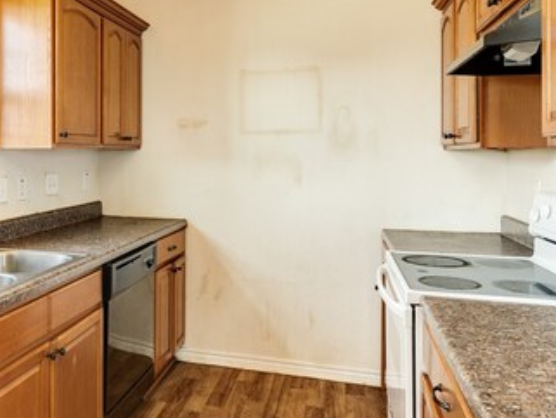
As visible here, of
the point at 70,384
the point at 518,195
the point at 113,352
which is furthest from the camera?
the point at 518,195

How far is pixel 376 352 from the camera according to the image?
322 cm

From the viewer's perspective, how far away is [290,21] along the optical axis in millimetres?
3062

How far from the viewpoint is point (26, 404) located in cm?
158

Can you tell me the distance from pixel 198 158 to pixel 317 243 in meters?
0.90

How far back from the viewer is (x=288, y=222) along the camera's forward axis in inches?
125

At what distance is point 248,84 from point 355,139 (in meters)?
0.73

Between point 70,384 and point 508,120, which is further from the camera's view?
point 508,120

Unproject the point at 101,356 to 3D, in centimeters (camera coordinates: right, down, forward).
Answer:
(-75, 62, 211)

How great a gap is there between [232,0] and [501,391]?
2.68m

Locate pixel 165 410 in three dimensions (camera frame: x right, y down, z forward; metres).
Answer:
(-0.60, 1.04, 2.70)

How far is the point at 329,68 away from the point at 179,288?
1.62 m

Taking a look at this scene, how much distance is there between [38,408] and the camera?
166 cm

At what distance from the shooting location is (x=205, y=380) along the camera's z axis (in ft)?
10.1

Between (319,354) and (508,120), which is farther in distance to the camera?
(319,354)

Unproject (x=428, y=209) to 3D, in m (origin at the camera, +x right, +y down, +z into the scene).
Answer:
(0.81, -0.02, 3.12)

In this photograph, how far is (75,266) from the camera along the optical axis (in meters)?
1.81

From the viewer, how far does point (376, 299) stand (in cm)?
316

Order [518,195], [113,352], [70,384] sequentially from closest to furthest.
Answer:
[70,384], [113,352], [518,195]

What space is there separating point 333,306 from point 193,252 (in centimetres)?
90

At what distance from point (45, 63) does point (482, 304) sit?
6.36ft

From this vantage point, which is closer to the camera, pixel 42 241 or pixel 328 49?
pixel 42 241

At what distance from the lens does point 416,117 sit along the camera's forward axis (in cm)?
306
